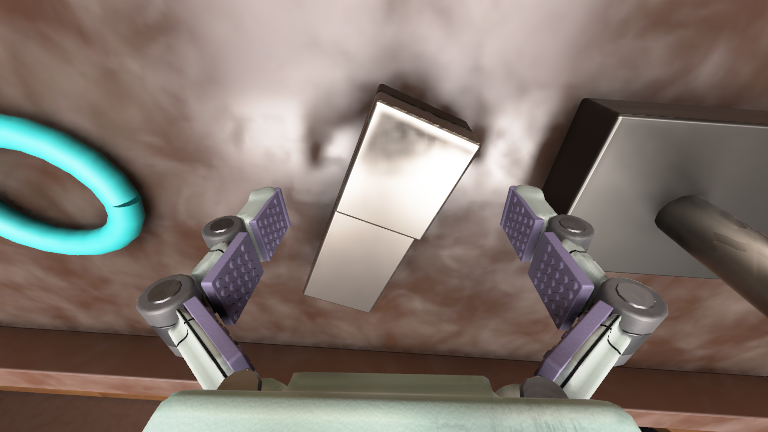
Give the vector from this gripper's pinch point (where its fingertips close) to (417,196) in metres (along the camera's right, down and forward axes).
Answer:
(0.012, -0.004, -0.002)

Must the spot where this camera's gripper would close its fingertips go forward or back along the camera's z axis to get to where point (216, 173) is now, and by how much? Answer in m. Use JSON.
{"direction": "forward", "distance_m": 0.033}

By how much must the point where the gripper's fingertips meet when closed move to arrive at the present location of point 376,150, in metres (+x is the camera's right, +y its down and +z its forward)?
(-0.008, -0.023, -0.015)

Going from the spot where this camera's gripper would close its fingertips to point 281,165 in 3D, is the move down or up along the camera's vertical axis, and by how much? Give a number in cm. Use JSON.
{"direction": "up", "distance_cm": 2.4}

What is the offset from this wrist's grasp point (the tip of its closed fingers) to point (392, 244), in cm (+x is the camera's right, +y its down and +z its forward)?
(0.0, 2.2, 2.5)

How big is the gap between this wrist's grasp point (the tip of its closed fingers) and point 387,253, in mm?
41

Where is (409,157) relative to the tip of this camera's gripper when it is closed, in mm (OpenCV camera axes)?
(7, -21, -14)

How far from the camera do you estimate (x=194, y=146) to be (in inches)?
6.42

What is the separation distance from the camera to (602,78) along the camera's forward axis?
13.6cm

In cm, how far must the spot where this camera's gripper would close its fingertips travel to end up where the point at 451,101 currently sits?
6.1

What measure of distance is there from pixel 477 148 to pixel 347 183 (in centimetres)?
6.1

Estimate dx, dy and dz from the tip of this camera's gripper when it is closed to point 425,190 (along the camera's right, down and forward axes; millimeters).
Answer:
(15, -7, -4)

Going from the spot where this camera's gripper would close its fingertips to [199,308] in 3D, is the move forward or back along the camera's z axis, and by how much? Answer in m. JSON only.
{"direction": "back", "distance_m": 0.061}

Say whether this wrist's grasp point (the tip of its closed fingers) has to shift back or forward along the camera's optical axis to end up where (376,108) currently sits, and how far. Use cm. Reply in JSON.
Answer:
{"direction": "back", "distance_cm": 2.5}

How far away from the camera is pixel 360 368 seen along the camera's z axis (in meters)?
0.27

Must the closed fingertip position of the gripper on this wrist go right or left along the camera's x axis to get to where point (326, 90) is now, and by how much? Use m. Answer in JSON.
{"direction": "left", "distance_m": 0.034}

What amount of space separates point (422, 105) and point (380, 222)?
0.06 meters

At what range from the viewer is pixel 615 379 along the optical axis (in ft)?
0.90

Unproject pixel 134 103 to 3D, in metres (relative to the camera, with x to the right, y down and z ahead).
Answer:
(-0.132, -0.059, 0.150)

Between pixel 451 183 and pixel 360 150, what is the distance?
4.5 cm
